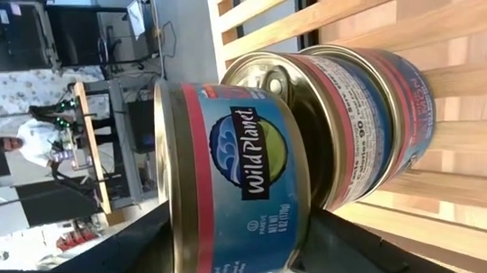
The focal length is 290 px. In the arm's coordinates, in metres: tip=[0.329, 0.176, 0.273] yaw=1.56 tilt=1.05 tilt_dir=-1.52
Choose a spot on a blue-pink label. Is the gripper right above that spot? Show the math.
Blue-pink label: at (248, 215)
Spot straight below the gripper: (403, 159)
Error right in the picture ≈ 0.019 m, ignoring height (the point only appears left of the landing spot because of the viewpoint)
Error up in the picture ≈ 0.013 m, ignoring height (the point only appears below the landing spot because of the viewpoint)
Picture right, in the arm's axes = (cos(yaw), sin(yaw)) = (cos(1.56), sin(1.56)) = (0.011, 1.000)
Picture up, in the arm's axes = (-sin(yaw), cos(yaw)) = (-1.000, 0.011)
Move = error right · picture right + error up · picture up = 0.019 · (0.011, 1.000) + 0.013 · (-1.000, 0.011) = (-0.013, 0.019) m
Goal = tip + move = (0.329, 0.176) + (-0.013, 0.019) = (0.316, 0.195) m
Distance to move = √((-0.013)² + 0.019²) = 0.023 m
Lined up (within 0.02 m)? 0.023 ≥ 0.02, so no
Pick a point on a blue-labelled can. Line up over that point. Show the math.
Blue-labelled can: at (232, 171)
Spot straight below the gripper: (403, 159)
Error right in the picture ≈ 0.013 m, ignoring height (the point only appears left of the landing spot because of the viewpoint)
Error up in the picture ≈ 0.025 m, ignoring height (the point only appears below the landing spot because of the viewpoint)
Picture right, in the arm's axes = (cos(yaw), sin(yaw)) = (cos(1.56), sin(1.56)) = (0.011, 1.000)
Picture up, in the arm's axes = (-sin(yaw), cos(yaw)) = (-1.000, 0.011)
Move = error right · picture right + error up · picture up = 0.013 · (0.011, 1.000) + 0.025 · (-1.000, 0.011) = (-0.025, 0.013) m
Goal = tip + move = (0.329, 0.176) + (-0.025, 0.013) = (0.304, 0.189) m
Distance to move = √((-0.025)² + 0.013²) = 0.028 m
Lined up to begin with (within 0.02 m)? 0.028 ≥ 0.02, so no
